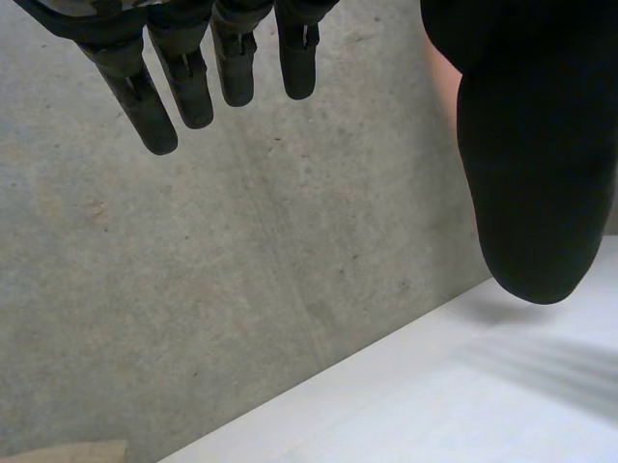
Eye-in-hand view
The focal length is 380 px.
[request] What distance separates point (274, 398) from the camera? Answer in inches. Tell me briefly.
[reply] It's about 26.2 inches away.
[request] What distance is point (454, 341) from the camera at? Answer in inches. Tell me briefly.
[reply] Close to 23.9 inches.
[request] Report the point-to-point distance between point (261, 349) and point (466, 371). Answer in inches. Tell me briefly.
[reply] About 13.3 inches.
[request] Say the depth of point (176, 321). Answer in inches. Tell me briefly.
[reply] Its depth is about 24.6 inches.
